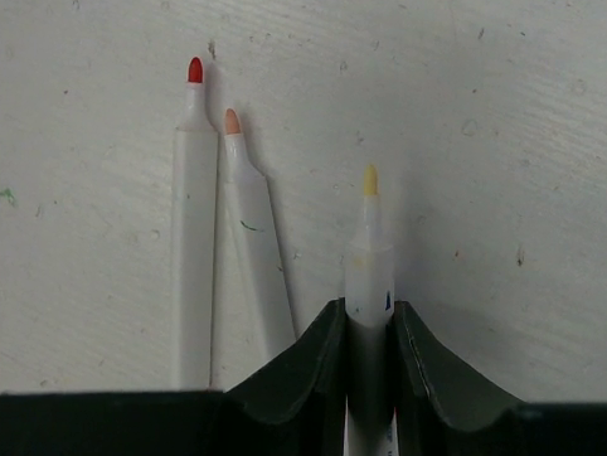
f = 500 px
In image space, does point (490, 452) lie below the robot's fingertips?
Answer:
yes
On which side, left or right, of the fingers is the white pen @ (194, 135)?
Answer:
left
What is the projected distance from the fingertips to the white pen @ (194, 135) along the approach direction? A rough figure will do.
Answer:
around 3 cm
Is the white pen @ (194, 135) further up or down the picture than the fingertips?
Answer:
up
